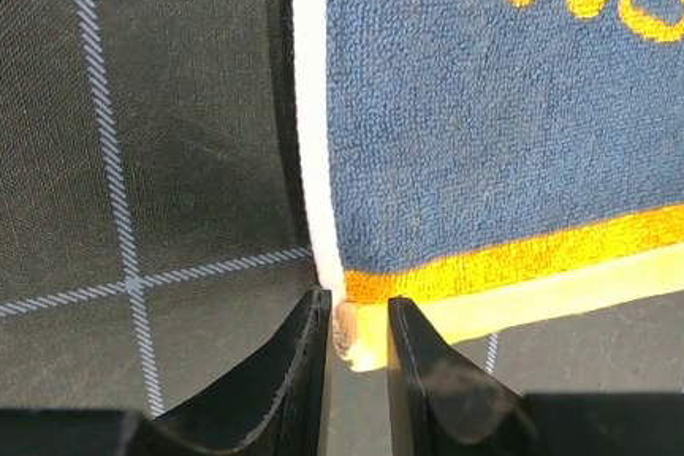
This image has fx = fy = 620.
### how far do I still have to push forward to be even with the towel seen at (559,121)
Use m.
about 0.045 m

### How far laterally do the gripper fingers have to travel to be aligned with the towel seen at (559,121) in m?
right: 0.053 m

